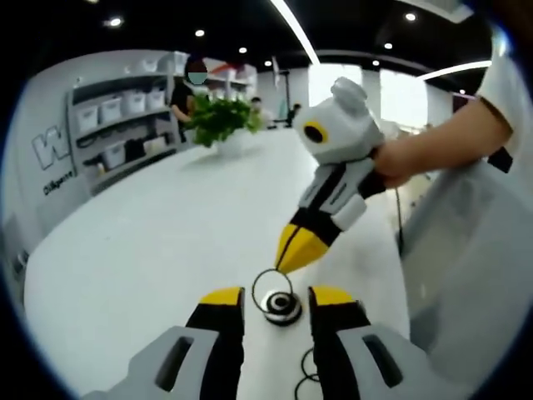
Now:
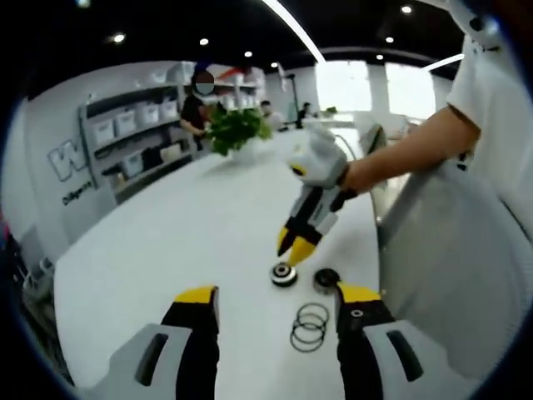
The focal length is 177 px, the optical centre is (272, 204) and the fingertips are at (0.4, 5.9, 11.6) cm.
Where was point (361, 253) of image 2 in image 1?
[383, 269]
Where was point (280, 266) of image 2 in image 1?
[278, 295]
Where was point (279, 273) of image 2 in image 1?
[277, 308]
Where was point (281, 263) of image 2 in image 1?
[280, 292]
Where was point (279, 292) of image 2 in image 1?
[277, 332]
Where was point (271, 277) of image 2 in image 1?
[266, 315]
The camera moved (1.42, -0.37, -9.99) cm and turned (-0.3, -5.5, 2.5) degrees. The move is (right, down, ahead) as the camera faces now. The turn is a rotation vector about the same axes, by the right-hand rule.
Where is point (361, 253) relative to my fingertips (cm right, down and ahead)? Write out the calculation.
In image 1: (383, 269)
Lens distortion: too large to triangulate
Depth ≈ 28.9 cm
Right of the camera ≈ 16.6 cm
Down from the camera ≈ 9.1 cm
From the fingertips = (right, down, depth) - fingertips = (16.6, 9.1, 28.9) - (0.4, 5.9, 11.6) = (16.2, 3.2, 17.3) cm
Between the fingers? no
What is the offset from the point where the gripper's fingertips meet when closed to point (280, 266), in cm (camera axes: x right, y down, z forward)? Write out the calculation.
In image 1: (278, 295)
Lens distortion: too large to triangulate
Depth ≈ 27.5 cm
Right of the camera ≈ 1.3 cm
Down from the camera ≈ 10.0 cm
From the fingertips = (right, down, depth) - fingertips = (1.3, 10.0, 27.5) - (0.4, 5.9, 11.6) = (0.9, 4.1, 15.9) cm
Between the fingers? no
